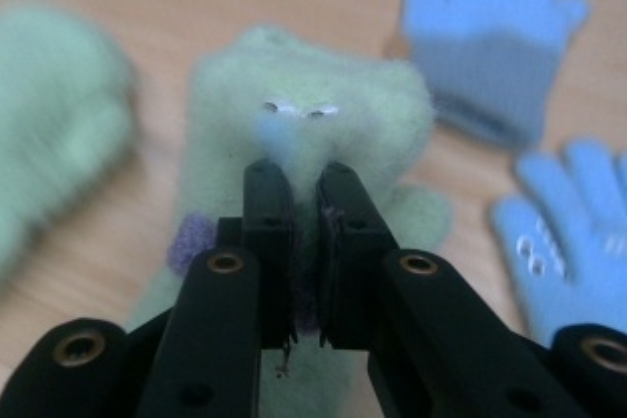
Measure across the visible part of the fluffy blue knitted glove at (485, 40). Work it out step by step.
Physical size ≈ 7.2 cm
Edges: (402, 10), (556, 67)
Apparent size = √((556 - 402)² + (67 - 10)²) = 164 px
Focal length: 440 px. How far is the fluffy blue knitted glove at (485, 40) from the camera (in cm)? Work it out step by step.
Depth = focal length × physical size / apparent size = 440 × 7.2 / 164 = 19.3 cm
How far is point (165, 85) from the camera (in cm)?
18.6
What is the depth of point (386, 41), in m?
0.208
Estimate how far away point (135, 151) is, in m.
0.169
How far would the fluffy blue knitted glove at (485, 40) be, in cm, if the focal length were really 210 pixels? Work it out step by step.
Depth = focal length × physical size / apparent size = 210 × 7.2 / 164 = 9.2 cm
